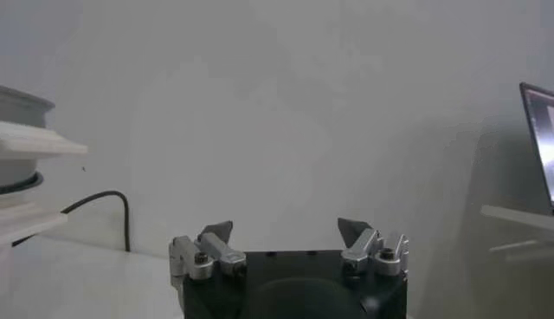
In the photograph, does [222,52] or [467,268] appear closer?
[222,52]

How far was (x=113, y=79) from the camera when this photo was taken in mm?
479

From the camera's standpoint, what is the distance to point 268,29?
50.9 centimetres

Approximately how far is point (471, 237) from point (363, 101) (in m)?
0.360

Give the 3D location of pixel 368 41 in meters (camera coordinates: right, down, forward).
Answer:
(0.168, -0.233, 0.535)

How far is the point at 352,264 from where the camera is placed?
0.153m

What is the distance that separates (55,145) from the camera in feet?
0.674

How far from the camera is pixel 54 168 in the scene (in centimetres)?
47.1

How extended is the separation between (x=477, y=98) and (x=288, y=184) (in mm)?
427

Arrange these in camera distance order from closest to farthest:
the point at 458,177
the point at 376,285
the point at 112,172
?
1. the point at 376,285
2. the point at 112,172
3. the point at 458,177

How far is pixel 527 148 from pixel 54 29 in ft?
3.053

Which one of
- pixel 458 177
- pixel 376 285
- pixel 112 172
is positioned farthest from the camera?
pixel 458 177

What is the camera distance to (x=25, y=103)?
20.5 centimetres

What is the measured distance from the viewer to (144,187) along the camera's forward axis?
0.492 metres

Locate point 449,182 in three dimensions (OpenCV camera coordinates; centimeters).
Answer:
(34.6, 3.6, 57.3)

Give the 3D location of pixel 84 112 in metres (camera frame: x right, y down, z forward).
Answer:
(-0.327, -0.088, 0.475)

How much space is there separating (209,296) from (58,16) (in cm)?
56.5

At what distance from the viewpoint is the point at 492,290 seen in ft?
1.949

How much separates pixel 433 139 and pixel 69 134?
66.4 cm

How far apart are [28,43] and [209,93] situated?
0.303 metres

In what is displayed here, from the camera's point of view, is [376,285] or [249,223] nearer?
[376,285]

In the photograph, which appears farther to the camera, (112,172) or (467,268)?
(467,268)

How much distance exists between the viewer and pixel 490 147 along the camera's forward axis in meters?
0.585
